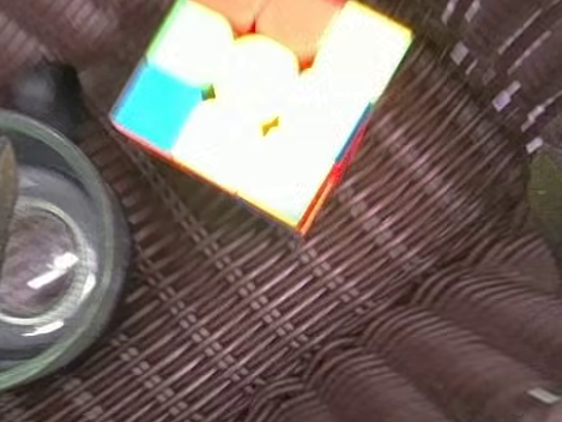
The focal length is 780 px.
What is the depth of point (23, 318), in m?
0.217
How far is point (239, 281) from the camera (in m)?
0.256
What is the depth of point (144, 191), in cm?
26.6
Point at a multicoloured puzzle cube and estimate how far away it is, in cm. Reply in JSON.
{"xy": [261, 77], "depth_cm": 20.0}
